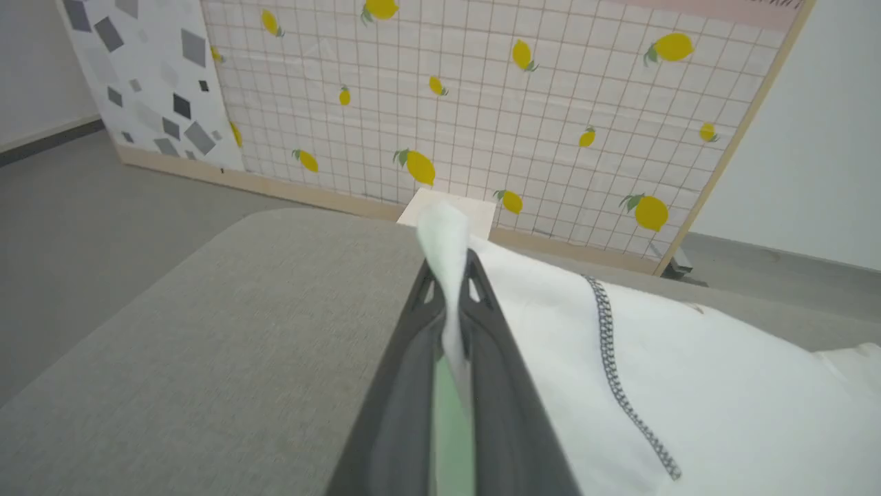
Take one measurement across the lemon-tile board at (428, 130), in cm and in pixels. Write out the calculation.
Actual size ≈ 123.5 cm
Endpoints: (238, 130), (736, 130)
Size in pixels = 736 − 238 = 498 px
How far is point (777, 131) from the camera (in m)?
0.806
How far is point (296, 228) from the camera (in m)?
0.408
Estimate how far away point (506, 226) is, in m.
0.935
